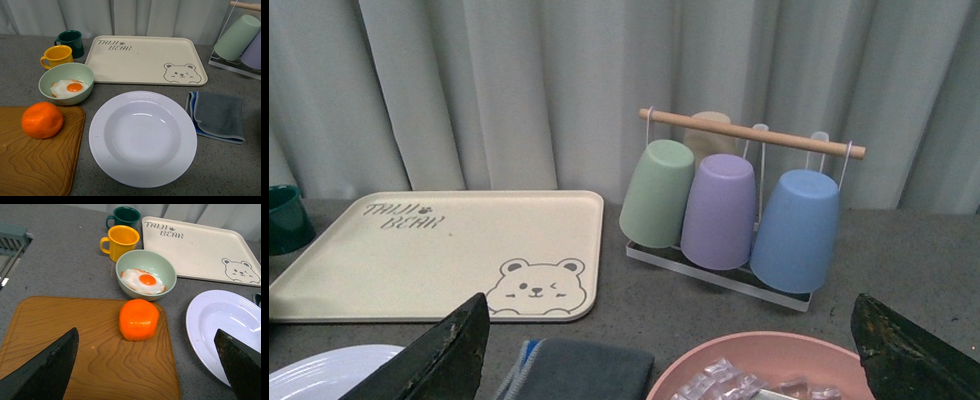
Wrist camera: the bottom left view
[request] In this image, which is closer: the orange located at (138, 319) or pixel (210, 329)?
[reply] the orange located at (138, 319)
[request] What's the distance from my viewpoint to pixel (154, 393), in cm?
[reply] approx. 26.2cm
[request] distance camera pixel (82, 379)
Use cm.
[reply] approx. 25.7cm
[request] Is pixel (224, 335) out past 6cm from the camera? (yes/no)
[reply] yes
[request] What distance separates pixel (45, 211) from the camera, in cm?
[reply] approx. 51.6cm
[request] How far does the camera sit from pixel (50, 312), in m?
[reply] approx. 0.307m
